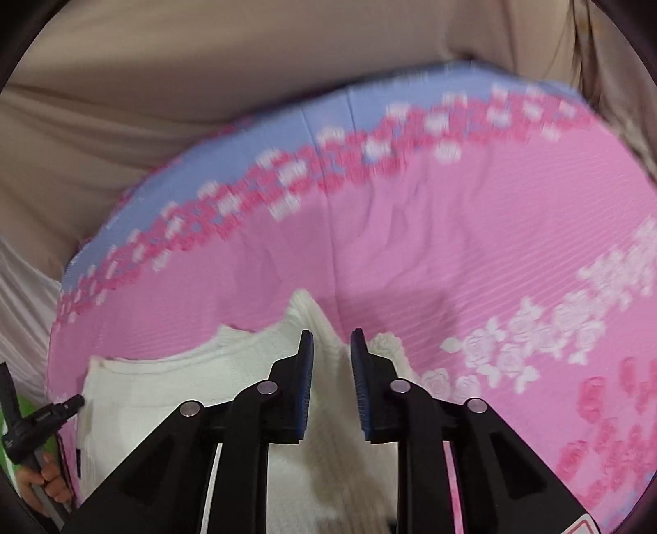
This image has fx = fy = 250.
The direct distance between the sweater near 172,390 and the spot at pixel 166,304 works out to 0.106 m.
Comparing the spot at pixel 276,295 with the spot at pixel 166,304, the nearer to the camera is the spot at pixel 276,295.
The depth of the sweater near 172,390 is 0.195 m.
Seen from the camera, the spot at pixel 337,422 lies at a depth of 0.139 m.
